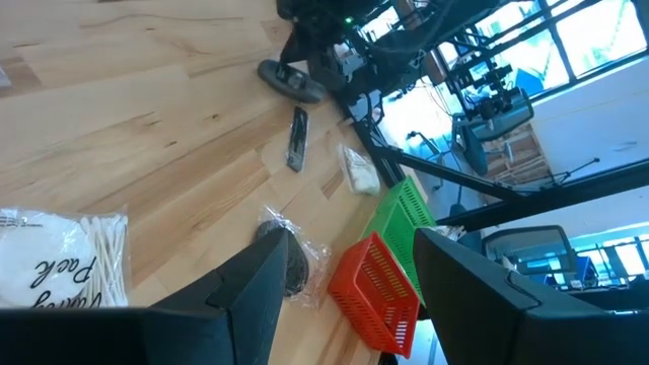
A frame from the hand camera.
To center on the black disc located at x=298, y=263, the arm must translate left.
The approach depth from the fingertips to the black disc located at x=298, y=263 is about 27.0 centimetres.
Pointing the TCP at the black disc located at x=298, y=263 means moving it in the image down.
